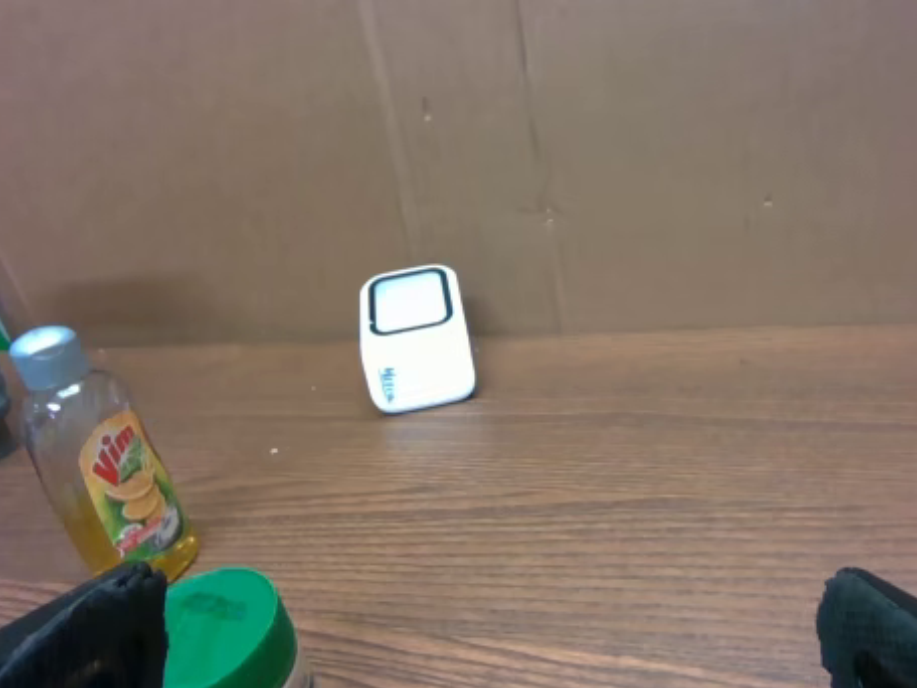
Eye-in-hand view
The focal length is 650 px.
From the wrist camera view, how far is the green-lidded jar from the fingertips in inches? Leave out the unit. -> 7.0
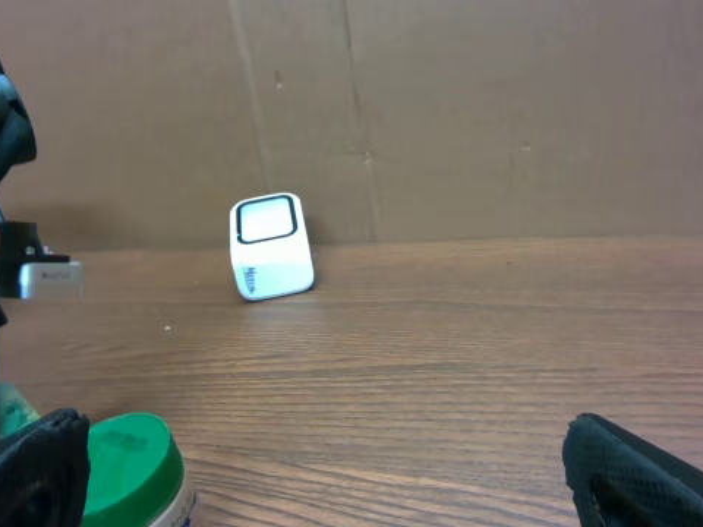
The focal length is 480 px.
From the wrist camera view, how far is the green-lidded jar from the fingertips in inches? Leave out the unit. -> 6.9
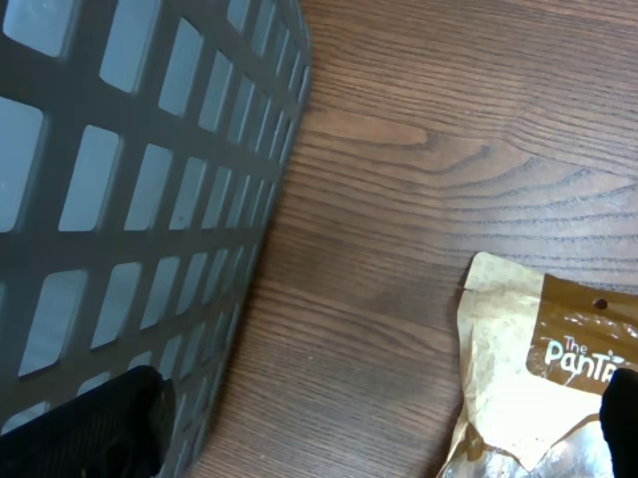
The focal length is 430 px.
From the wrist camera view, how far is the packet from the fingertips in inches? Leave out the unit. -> 7.0
